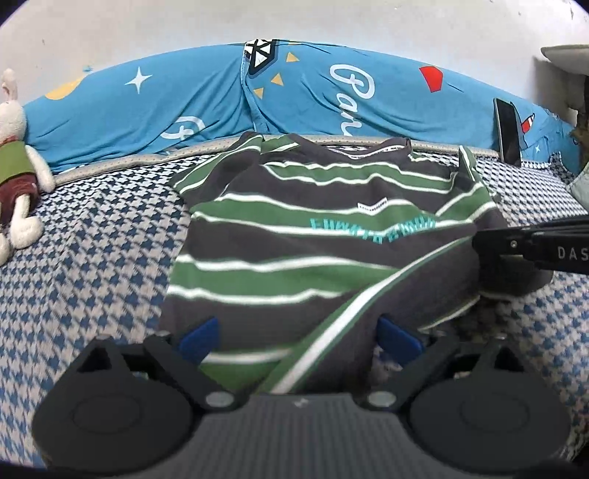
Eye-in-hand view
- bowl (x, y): Can't see any bowl
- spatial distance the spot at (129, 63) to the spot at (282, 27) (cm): 29.3
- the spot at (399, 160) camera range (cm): 35.9
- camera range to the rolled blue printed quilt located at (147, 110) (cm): 35.3
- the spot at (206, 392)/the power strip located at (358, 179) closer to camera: Power strip not found
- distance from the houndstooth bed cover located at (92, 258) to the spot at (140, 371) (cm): 22.6
